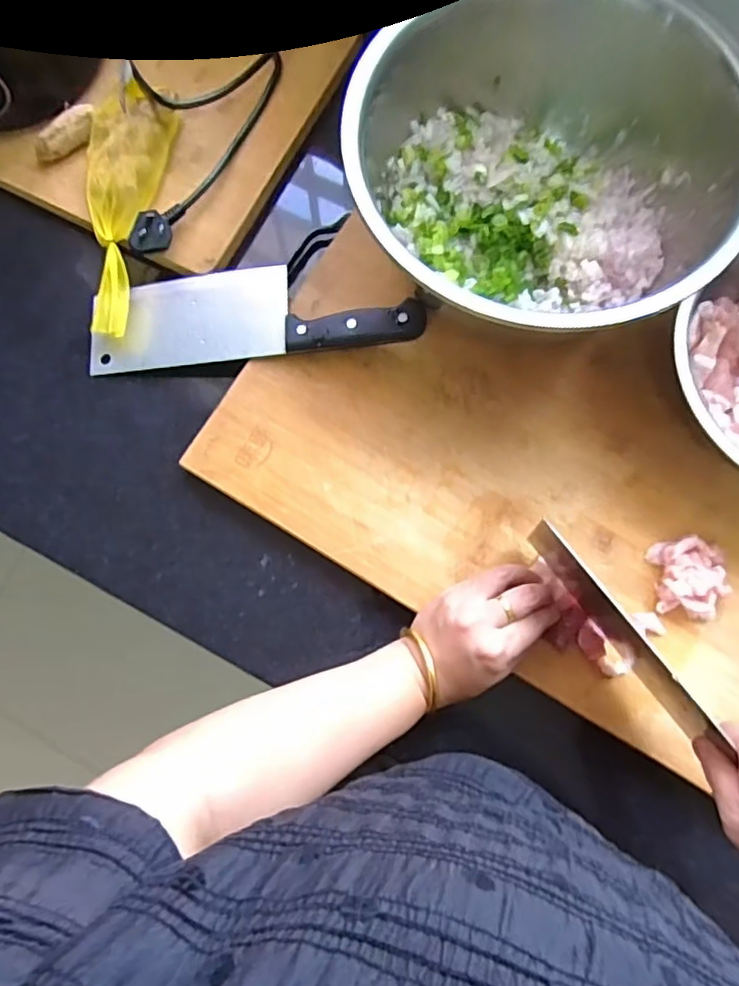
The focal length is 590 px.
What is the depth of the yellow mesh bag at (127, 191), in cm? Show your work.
Opposite edges: (153, 101), (92, 332)
Physical size ≈ 20.4 cm
Size in pixels = √((153 − 92)² + (332 − 101)²) = 239 px
Depth = focal length × physical size ÷ size in pixels = 590 × 20.4 ÷ 239 = 50.4 cm
